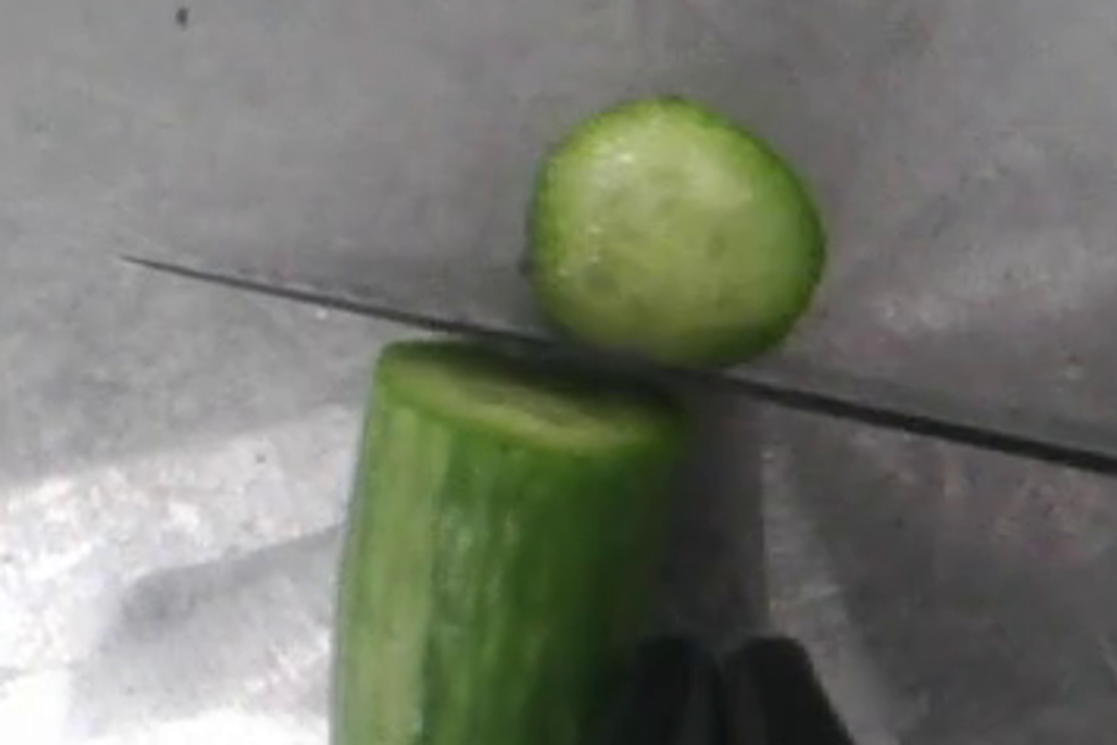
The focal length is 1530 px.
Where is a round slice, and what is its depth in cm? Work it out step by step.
Location: (680, 248)
Edges: (539, 189), (818, 282)
Span in the image = sqrt((818 - 539)^2 + (282 - 189)^2) = 294 px
True span ≈ 2.4 cm
Distance from the camera = focal length * true span / span in the image = 1530 * 2.4 / 294 = 12.5 cm
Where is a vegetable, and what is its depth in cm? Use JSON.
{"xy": [511, 474], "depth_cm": 10.7}
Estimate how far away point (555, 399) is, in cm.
11.8
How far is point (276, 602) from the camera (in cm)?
13.2
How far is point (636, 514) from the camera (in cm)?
11.2
